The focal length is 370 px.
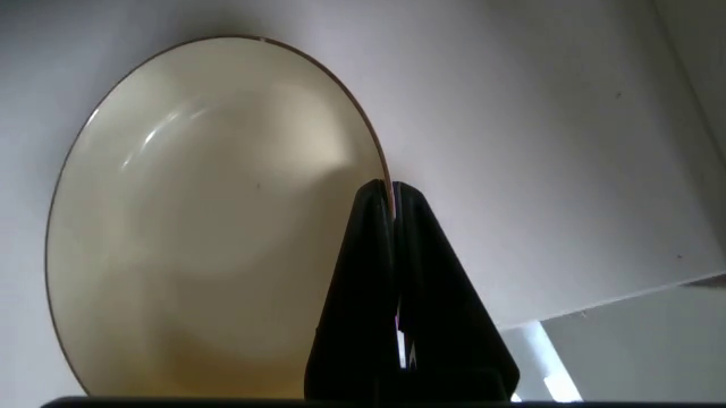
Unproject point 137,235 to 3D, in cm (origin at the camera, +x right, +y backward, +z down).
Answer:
(-10.7, -17.7, 1.5)

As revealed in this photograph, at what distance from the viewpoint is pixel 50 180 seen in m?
0.196

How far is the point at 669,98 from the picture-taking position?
0.576 feet

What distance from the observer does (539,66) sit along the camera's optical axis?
18.8cm

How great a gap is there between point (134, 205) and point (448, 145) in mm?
156

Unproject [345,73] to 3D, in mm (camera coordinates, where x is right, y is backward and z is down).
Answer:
(-8, -194, -68)

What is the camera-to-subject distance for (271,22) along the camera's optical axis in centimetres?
19.8

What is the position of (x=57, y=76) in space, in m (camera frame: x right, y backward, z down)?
(-0.161, -0.195, -0.067)

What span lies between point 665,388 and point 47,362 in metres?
0.370

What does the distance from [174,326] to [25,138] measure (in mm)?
133

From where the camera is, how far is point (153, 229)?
0.584 feet

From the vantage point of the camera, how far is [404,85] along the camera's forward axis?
19.3cm

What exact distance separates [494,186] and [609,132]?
62 millimetres

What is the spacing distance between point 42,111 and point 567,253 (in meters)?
0.280

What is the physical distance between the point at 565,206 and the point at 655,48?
87 mm

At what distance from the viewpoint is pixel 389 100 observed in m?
0.192

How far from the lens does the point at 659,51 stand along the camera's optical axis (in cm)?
17.6

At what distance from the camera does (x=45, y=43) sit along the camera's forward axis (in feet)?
0.640
